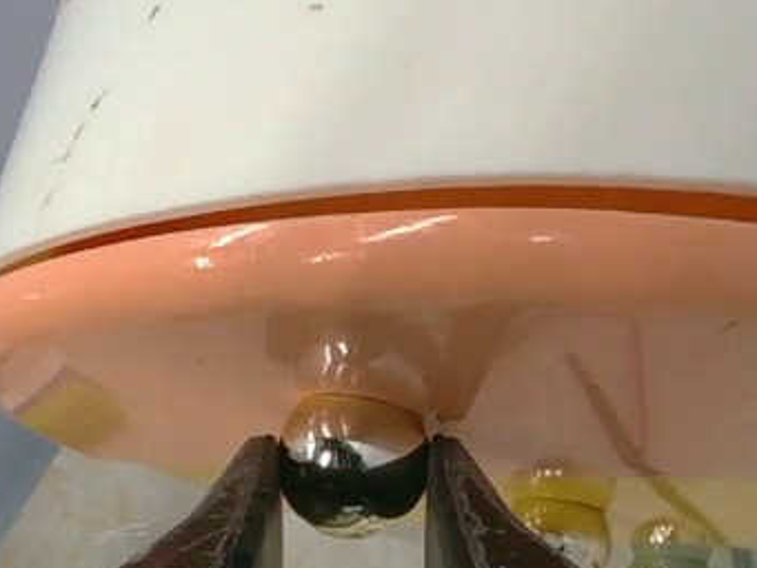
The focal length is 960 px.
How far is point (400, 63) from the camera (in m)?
0.108
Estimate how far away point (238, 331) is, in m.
0.120
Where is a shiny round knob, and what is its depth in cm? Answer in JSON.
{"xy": [356, 451], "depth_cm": 13.2}
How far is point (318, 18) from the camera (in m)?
0.116
